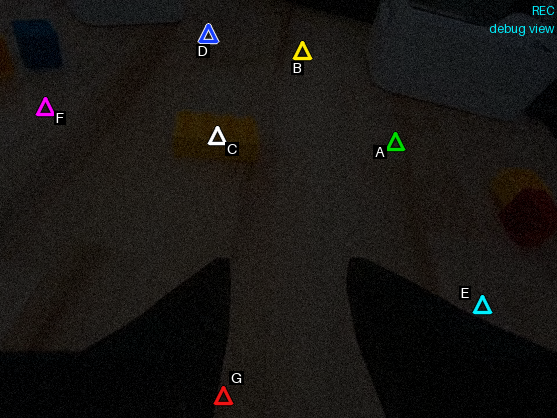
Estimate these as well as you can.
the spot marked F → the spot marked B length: 29.9 cm
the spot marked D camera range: 44.2 cm
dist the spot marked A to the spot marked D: 25.3 cm
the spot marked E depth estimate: 25.0 cm
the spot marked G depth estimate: 17.4 cm
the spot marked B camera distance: 46.4 cm
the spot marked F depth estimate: 28.7 cm
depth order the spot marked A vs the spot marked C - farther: the spot marked A
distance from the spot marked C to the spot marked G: 17.7 cm
